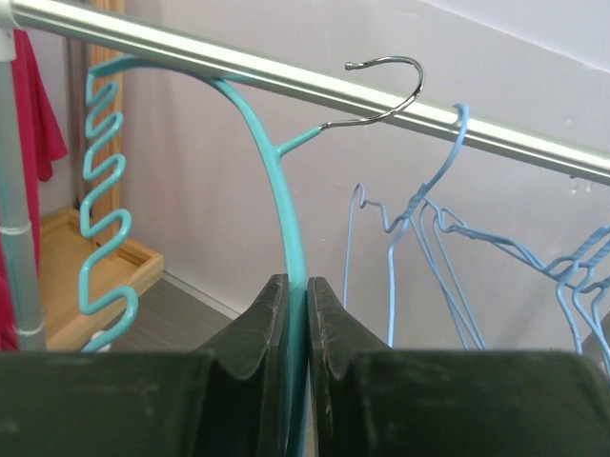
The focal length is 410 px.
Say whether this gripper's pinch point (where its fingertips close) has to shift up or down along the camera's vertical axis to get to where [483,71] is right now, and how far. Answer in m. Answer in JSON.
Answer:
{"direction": "up", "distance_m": 0.199}

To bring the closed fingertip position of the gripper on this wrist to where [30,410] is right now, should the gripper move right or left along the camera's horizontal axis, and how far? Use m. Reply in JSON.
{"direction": "left", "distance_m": 0.018}

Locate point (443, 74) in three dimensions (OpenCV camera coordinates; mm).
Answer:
(165, -182, 489)

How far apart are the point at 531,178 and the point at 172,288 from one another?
2.076 feet

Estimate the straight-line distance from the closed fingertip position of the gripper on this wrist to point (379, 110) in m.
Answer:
0.133

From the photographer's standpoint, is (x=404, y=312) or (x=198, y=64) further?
(x=404, y=312)

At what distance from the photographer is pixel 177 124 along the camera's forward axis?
2.188 ft

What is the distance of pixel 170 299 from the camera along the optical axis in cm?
77.2

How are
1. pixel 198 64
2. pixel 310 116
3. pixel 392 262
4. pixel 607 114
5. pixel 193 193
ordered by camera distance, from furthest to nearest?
pixel 193 193 > pixel 392 262 > pixel 310 116 > pixel 607 114 > pixel 198 64

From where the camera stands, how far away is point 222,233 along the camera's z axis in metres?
0.732

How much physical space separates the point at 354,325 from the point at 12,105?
27.6cm

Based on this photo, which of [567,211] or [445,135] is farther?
[567,211]

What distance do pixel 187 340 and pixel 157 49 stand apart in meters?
0.581

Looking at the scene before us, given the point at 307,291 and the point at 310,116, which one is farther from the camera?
the point at 310,116

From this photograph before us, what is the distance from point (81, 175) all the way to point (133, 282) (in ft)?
0.802

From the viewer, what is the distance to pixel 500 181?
0.513 metres

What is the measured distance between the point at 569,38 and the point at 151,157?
0.622 m

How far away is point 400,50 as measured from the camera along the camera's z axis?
0.496 meters

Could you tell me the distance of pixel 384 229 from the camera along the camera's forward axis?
0.603 metres

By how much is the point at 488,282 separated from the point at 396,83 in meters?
0.301

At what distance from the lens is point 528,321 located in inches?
22.76

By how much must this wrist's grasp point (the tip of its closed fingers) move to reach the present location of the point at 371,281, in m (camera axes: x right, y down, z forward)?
(0.108, 0.064, 0.502)

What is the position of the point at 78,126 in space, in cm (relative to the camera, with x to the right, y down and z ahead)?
(-40.2, -18.2, 73.1)

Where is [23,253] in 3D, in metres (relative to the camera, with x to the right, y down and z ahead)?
(-0.220, 0.020, 0.319)

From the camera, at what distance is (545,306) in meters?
0.559

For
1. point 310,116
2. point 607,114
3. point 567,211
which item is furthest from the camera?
point 310,116

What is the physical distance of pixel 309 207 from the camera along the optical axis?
63.8cm
